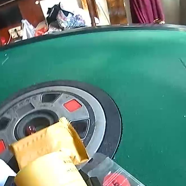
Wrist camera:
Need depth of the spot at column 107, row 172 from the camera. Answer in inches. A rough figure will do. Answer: 6 in
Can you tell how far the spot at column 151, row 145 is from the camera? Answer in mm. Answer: 194 mm
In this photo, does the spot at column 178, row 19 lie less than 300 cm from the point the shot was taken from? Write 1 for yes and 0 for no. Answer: 1
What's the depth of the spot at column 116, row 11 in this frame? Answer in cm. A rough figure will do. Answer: 109 cm
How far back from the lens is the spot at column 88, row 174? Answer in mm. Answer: 167 mm
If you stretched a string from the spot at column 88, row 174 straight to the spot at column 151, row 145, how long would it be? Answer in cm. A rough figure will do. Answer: 8 cm
